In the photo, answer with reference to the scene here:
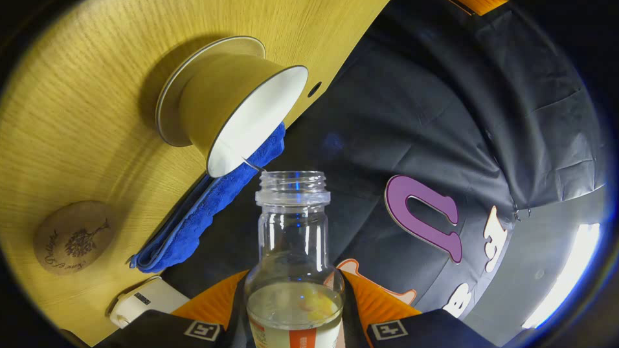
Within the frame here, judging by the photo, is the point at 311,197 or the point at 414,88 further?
the point at 414,88

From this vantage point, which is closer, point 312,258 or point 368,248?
point 312,258

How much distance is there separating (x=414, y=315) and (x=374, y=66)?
0.74 meters

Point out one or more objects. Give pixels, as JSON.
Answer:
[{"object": "round coaster", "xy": [76, 238]}, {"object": "clear ribbed-neck water bottle", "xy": [293, 279]}]

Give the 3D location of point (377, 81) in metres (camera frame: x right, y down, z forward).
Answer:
(0.237, -0.366, 0.562)

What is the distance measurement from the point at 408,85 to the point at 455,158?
1.073 feet

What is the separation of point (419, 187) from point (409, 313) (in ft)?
1.98

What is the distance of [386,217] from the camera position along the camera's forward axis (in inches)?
21.98

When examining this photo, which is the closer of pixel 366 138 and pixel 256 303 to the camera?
pixel 256 303

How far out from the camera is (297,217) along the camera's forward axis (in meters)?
0.10

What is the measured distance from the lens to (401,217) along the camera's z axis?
1.827ft

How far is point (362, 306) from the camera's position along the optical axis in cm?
7.9

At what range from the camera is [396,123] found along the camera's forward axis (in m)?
0.57

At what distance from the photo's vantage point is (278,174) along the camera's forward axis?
0.10 m

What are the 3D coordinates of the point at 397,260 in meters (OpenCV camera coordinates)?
(0.279, 0.294, 0.504)

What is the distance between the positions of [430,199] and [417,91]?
0.42 metres

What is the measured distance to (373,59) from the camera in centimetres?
54.7

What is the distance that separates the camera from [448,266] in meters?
0.48
